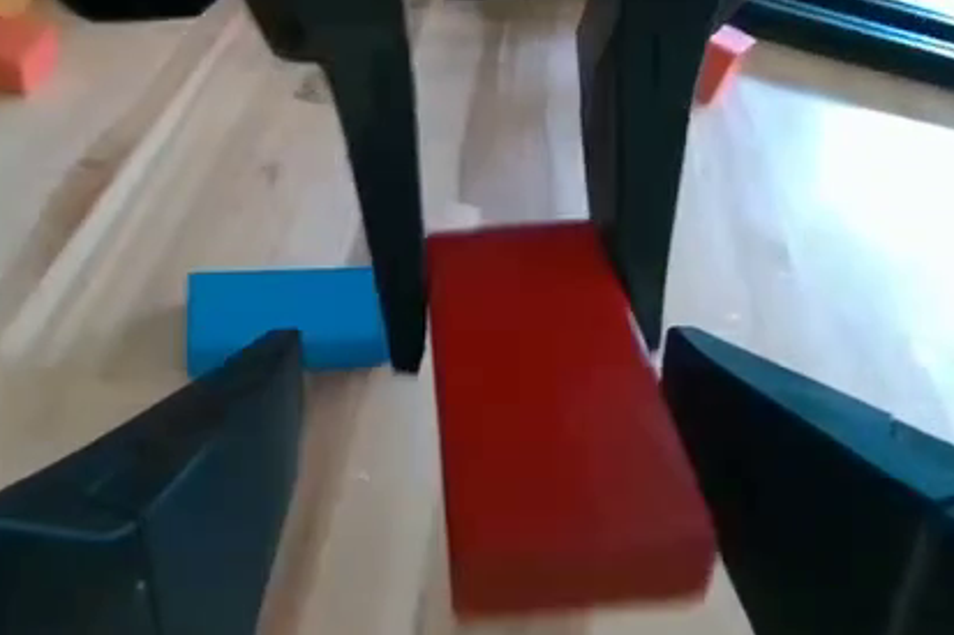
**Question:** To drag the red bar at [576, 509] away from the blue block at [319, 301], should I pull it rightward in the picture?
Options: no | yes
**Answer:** yes

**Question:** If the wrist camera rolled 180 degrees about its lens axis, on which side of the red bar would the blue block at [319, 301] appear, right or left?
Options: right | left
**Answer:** right

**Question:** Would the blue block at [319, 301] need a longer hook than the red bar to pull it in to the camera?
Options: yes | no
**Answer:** yes

